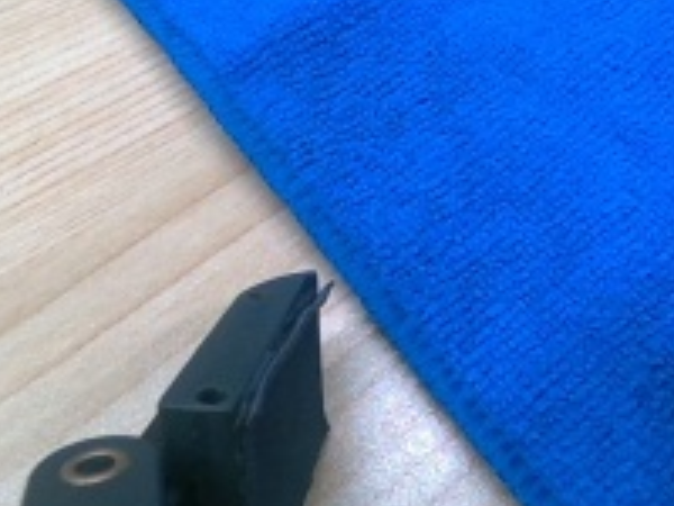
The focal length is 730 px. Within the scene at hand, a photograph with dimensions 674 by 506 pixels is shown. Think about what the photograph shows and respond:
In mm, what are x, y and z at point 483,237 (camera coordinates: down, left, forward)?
(-3, -24, 119)

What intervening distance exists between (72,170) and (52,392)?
0.041 meters

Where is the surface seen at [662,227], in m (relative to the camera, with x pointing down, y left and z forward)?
(-0.004, -0.049, 0.105)

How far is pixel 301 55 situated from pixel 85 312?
0.060 meters

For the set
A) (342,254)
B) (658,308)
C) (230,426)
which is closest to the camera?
(230,426)

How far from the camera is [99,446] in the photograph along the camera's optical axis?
0.070 metres

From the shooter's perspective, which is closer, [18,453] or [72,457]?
[72,457]

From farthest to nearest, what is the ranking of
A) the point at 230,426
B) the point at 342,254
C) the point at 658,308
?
the point at 342,254 > the point at 658,308 > the point at 230,426

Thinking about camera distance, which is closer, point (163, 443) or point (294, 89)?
point (163, 443)

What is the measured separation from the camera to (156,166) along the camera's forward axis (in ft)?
0.441

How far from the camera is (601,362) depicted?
10.6 cm

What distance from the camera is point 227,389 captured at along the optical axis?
7.2cm

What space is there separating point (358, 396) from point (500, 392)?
0.021m

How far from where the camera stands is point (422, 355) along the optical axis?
11.1 centimetres

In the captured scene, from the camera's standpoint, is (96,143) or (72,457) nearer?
(72,457)

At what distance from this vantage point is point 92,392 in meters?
0.116

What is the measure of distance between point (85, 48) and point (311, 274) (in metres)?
0.074

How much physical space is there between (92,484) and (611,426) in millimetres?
71

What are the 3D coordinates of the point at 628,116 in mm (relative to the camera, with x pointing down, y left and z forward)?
(-25, -53, 128)

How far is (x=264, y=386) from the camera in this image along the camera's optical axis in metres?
0.074

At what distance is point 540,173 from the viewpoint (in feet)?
0.407

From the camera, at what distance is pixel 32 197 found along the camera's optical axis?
13.4 cm
